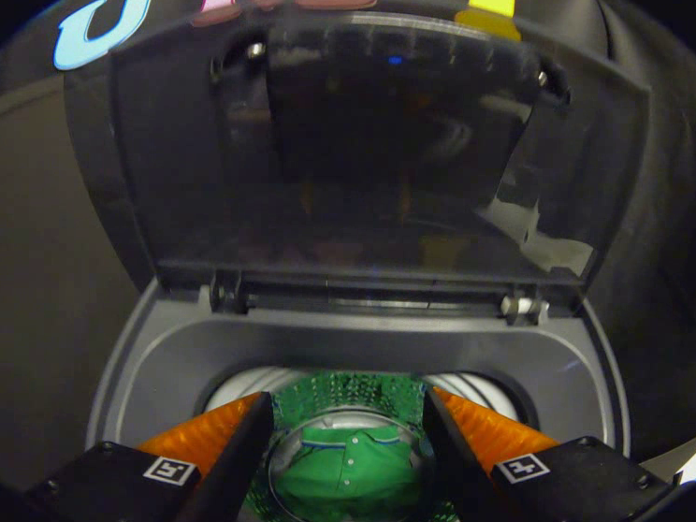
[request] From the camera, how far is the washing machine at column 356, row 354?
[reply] 244 millimetres
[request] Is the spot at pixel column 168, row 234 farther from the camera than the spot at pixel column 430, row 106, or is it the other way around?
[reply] The spot at pixel column 168, row 234
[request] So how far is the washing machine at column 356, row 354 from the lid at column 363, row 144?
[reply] 184 millimetres
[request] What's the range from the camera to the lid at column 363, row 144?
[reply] 172 millimetres
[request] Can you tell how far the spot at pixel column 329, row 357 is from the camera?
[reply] 250 millimetres
